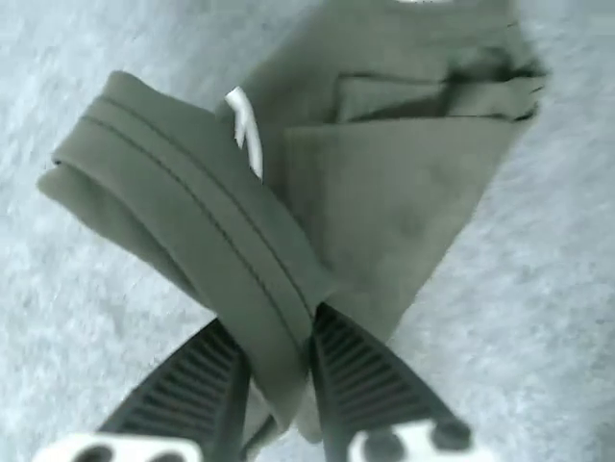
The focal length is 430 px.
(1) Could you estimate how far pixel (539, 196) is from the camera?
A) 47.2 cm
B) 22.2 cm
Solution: B
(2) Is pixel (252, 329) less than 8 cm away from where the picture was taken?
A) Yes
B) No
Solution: B
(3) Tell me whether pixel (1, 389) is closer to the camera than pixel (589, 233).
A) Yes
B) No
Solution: B
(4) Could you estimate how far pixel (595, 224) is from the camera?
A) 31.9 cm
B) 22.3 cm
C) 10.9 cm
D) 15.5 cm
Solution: B
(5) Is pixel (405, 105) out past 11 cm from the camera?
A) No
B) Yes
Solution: B
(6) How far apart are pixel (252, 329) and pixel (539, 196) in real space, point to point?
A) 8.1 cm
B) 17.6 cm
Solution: B
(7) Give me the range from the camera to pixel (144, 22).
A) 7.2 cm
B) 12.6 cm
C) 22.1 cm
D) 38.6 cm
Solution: C
